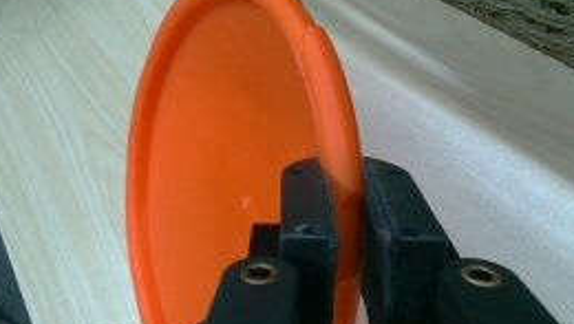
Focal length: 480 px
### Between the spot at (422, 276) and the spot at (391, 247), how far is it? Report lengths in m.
0.006 meters.

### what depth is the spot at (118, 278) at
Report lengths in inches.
8.8 inches.

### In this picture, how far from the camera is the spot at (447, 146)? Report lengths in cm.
19.5 centimeters.

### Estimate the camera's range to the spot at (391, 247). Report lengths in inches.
2.9 inches.

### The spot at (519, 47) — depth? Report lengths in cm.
20.4 centimeters.

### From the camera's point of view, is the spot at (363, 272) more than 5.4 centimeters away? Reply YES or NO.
YES.

